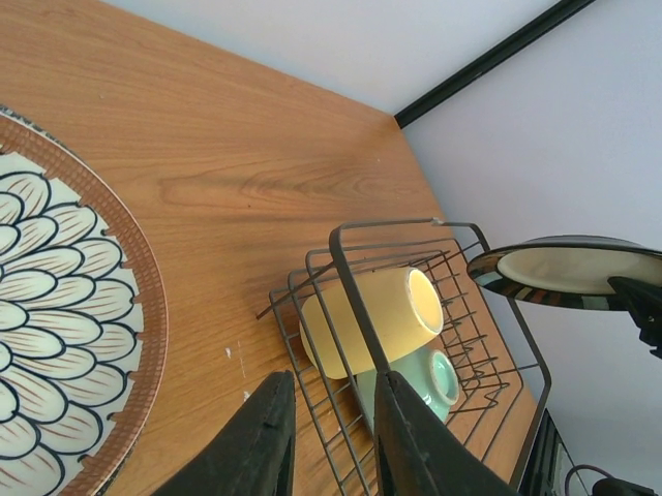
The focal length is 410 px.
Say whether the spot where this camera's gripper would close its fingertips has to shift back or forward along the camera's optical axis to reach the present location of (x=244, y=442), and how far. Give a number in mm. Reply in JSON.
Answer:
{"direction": "back", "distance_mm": 33}

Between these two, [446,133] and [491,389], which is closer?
[491,389]

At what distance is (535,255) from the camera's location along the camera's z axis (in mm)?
437

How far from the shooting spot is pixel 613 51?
74.5 cm

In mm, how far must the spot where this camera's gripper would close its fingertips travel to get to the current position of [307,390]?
284

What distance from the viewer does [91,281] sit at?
22.2 centimetres

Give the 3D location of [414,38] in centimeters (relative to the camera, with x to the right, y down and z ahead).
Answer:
(14.5, -35.3, 67.3)

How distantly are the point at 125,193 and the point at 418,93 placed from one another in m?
0.75

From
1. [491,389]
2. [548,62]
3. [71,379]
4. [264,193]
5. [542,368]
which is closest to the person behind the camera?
[71,379]

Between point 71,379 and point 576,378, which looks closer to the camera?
point 71,379

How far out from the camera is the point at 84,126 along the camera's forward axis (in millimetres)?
301

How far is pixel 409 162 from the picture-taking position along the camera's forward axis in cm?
86.9

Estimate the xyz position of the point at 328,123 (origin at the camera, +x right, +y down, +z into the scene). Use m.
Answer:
(0.001, -0.199, 0.639)

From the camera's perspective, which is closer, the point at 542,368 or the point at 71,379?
the point at 71,379

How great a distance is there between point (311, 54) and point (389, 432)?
61.0cm

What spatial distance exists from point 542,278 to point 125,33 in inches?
19.97

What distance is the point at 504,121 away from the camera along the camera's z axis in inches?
33.69

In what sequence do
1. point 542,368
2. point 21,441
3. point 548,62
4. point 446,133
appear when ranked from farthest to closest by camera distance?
point 446,133
point 548,62
point 542,368
point 21,441

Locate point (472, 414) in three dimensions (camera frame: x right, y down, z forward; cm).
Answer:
(21.2, 24.3, 59.0)

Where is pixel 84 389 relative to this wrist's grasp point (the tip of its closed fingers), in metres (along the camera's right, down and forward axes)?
(-0.122, 0.034, 0.103)

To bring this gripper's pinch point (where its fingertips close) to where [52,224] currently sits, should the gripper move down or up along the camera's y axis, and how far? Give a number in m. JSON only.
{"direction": "up", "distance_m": 0.048}

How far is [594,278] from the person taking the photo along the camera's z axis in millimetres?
442

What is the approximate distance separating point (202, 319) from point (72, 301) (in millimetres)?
106

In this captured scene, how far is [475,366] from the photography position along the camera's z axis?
67.7 cm

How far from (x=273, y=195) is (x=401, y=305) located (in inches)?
8.19

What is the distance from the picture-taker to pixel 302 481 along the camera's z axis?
31.8 cm

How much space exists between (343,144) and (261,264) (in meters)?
0.33
